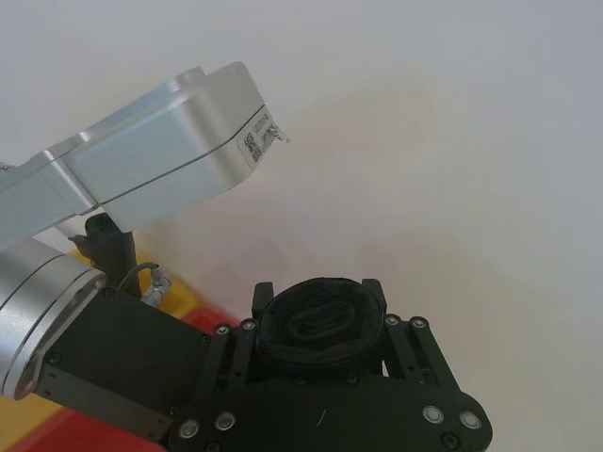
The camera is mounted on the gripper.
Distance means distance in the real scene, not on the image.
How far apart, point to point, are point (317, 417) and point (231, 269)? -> 0.288 m
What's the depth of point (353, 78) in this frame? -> 0.221 m
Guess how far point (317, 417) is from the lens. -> 0.101 m
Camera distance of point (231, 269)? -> 0.379 m
